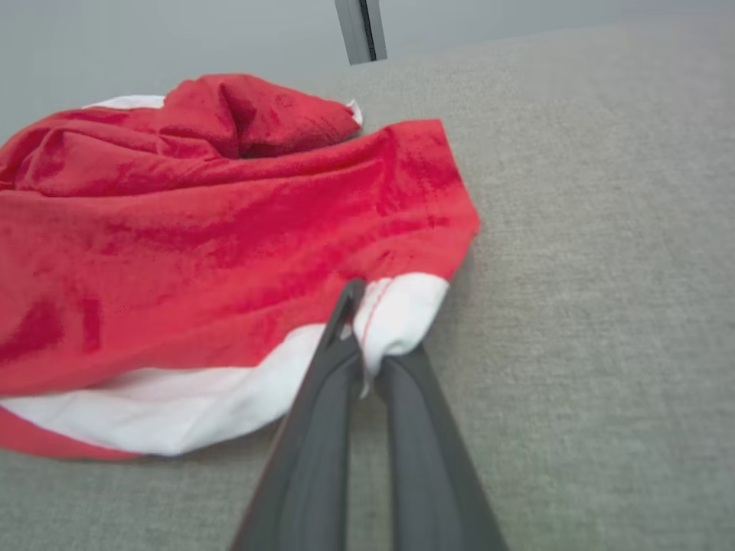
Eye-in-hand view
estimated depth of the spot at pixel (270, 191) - 16.4 centimetres.
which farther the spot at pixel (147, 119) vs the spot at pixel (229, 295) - The spot at pixel (147, 119).
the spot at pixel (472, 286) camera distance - 13.7 centimetres.
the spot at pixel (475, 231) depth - 14.4 centimetres.
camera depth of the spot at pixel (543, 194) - 16.0 centimetres.
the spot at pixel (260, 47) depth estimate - 60.7 centimetres.
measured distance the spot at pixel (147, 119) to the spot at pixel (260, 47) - 48.6 centimetres.
